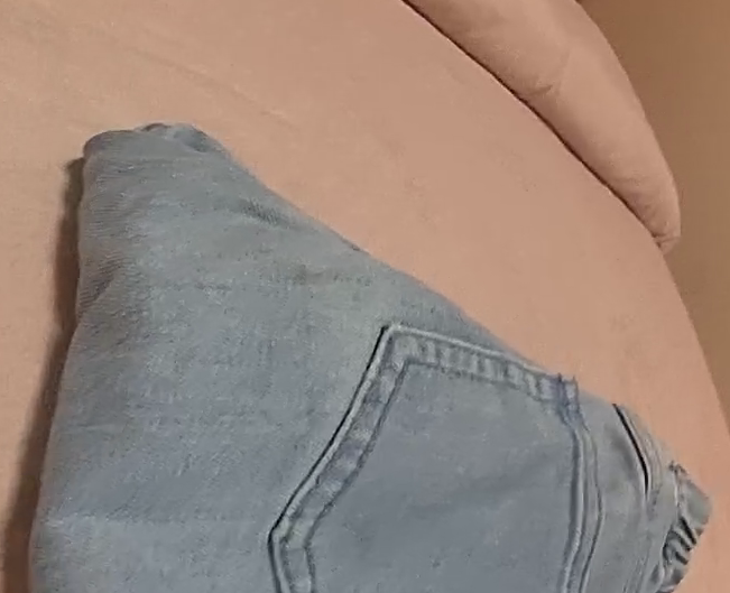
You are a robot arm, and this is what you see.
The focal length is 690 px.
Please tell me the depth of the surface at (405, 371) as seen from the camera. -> About 150 mm.
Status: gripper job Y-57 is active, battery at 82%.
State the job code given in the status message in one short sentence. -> The job code is Y-57.
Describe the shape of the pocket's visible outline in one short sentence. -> The pocket has straight sides and an angled, pointed bottom edge.
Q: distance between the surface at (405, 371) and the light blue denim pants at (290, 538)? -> About 46 mm.
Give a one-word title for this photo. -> Jeans
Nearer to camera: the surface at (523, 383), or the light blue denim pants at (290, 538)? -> The light blue denim pants at (290, 538).
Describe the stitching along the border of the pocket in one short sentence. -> The pocket is edged with parallel lines of stitching and a puckered, faded seam.
